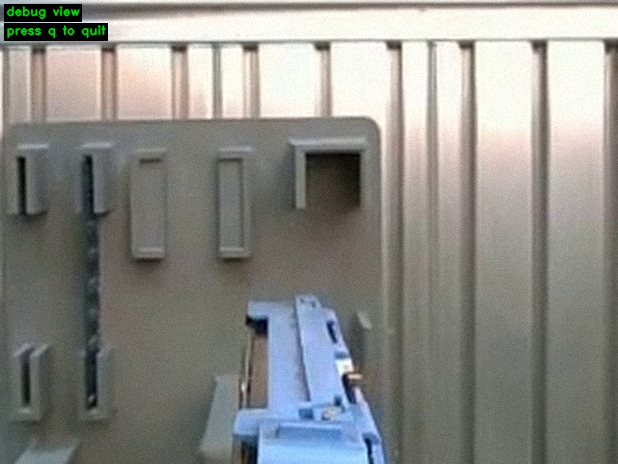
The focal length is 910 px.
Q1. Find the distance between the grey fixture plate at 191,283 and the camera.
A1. Around 49.5 cm

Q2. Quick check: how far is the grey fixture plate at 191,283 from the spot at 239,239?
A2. Around 3.7 cm

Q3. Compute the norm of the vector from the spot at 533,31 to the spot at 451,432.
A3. Around 22.6 cm

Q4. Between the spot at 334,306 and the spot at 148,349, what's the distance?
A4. Around 10.4 cm

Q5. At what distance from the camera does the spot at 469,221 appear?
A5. Around 50.7 cm

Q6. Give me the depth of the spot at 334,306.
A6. Around 49.8 cm

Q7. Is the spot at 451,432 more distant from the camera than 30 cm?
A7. Yes

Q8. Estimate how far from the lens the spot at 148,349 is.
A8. Around 50.0 cm

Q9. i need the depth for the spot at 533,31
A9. Around 49.6 cm

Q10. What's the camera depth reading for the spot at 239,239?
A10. Around 48.8 cm

